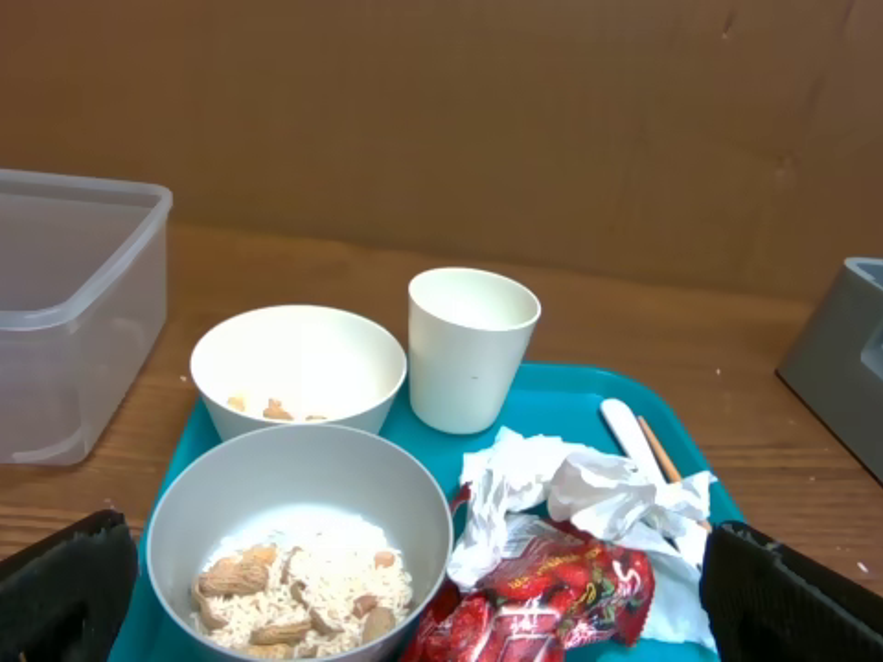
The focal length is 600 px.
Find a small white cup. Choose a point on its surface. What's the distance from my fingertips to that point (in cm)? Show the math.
Where the fingertips would meet: at (415, 543), depth ≈ 9.5 cm
Small white cup: at (475, 309), depth ≈ 38.1 cm
Ahead = object depth - fingertip depth = 38.1 - 9.5 = 28.6 cm
Right of the fingertips ≈ 3.5 cm
Down from the fingertips ≈ -4.8 cm
Total distance = sqrt(ahead^2 + right^2 + down^2) = sqrt(28.6^2 + 3.5^2 + (-4.8)^2) = 29.2 cm
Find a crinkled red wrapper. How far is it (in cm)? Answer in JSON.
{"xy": [563, 596], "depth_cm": 21.3}
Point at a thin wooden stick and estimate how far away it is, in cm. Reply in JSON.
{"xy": [653, 442], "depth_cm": 38.1}
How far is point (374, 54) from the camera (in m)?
0.52
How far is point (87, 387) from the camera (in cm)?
29.7
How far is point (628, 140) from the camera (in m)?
0.56
